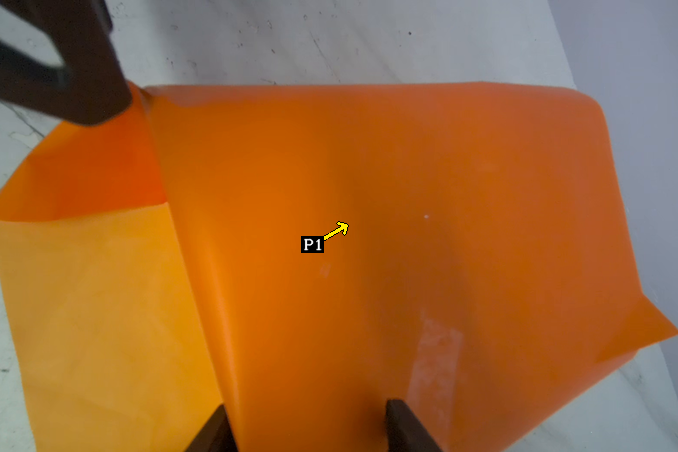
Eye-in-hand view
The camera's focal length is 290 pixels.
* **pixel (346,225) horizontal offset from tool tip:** 1.4 centimeters to the right
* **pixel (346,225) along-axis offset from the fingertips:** 2.5 centimeters
